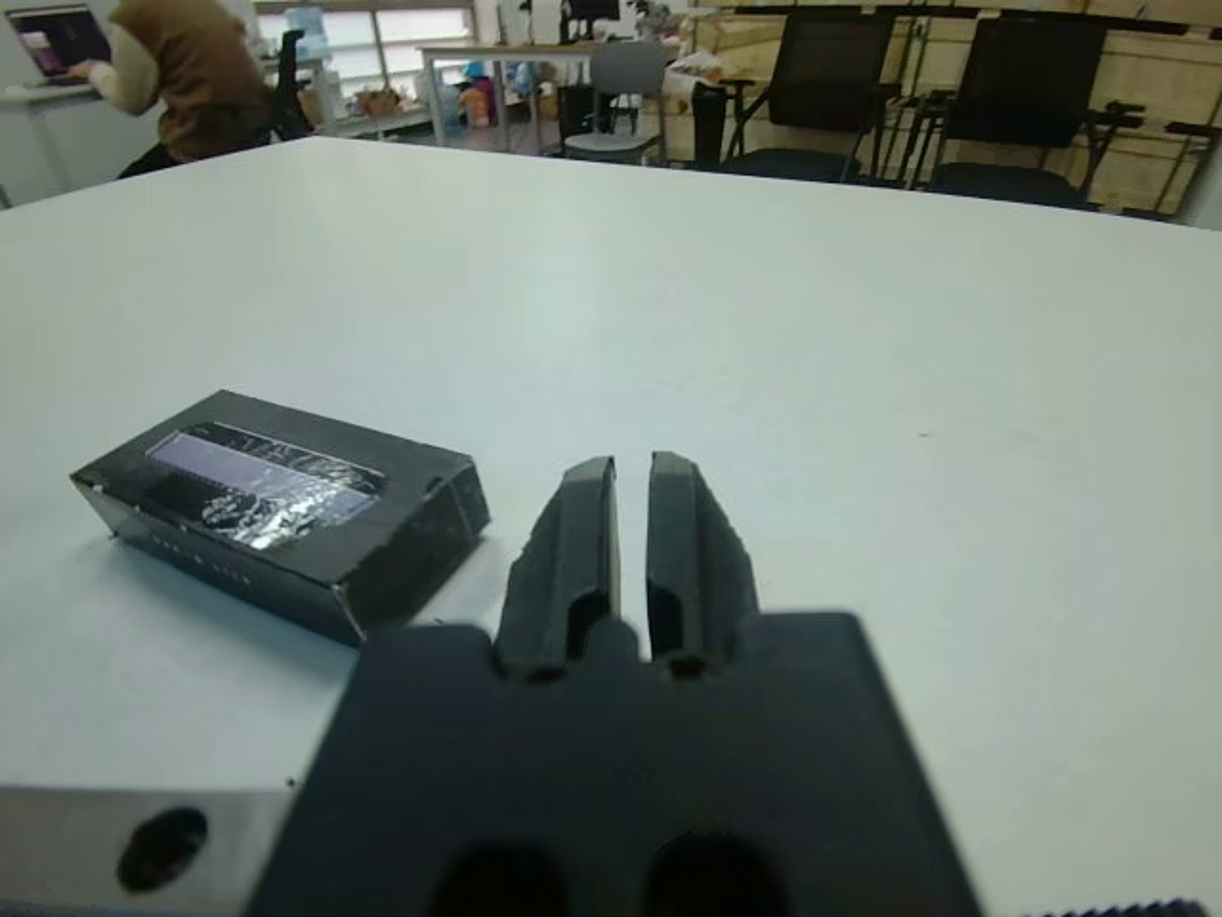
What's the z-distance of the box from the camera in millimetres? 147 mm.
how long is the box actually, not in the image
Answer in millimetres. 118 mm.
